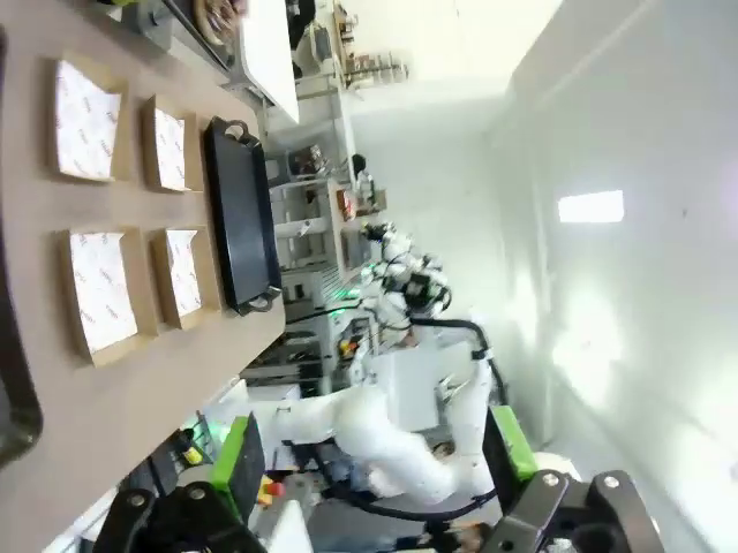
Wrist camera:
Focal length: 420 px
pixel <458, 159>/pixel <87, 75> farther from lens:
Pixel <458, 159>
depth to pixel <441, 60>:
4.18 m
pixel <321, 350> distance to camera:
2.51 m
